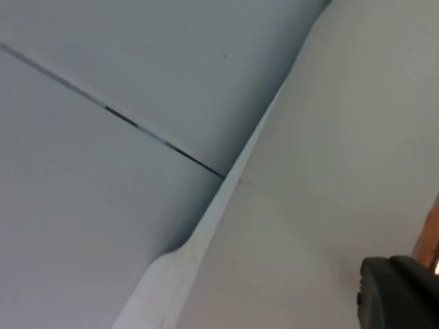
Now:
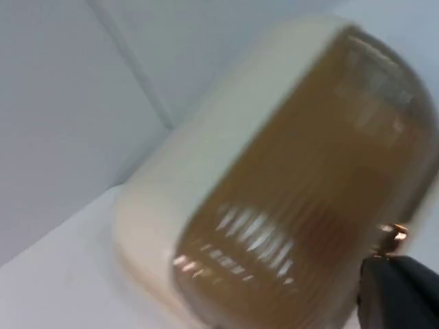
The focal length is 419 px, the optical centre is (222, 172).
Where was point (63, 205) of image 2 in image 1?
[101, 308]
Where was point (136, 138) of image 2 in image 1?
[153, 196]
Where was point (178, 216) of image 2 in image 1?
out of view
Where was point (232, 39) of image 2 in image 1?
[227, 14]
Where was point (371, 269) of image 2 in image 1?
on the gripper
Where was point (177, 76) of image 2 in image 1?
[172, 99]
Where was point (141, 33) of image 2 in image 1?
[96, 72]
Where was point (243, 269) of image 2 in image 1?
out of view
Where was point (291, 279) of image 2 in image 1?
out of view
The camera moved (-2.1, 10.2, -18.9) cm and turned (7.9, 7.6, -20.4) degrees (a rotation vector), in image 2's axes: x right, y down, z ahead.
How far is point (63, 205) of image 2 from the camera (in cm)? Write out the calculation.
In image 1: (101, 308)
Lens distortion: small
Without the rotation = (101, 308) rotated by (-7.9, -7.6, 20.4) degrees = (-25, 316)
Parallax in y = 316 - 205 = 111 px
Pixels from centre = 316 - 172 = 144 px
Depth = (focal length * move down - pixels from centre * move ahead) / parallax = (419 * 10.2 - 144 * (-18.9)) / 111 = (4273.8 - (-2721.6)) / 111 = 6995.4 / 111 = 63.0 cm
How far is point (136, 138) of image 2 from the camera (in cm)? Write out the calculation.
In image 1: (153, 196)
Lens distortion: small
Without the rotation = (153, 196) rotated by (-7.9, -7.6, 20.4) degrees = (79, 218)
Parallax in y = 218 - 138 = 80 px
Pixels from centre = 218 - 172 = 46 px
Depth = (focal length * move down - pixels from centre * move ahead) / parallax = (419 * 10.2 - 46 * (-18.9)) / 80 = (4273.8 - (-869.4)) / 80 = 5143.2 / 80 = 64.3 cm
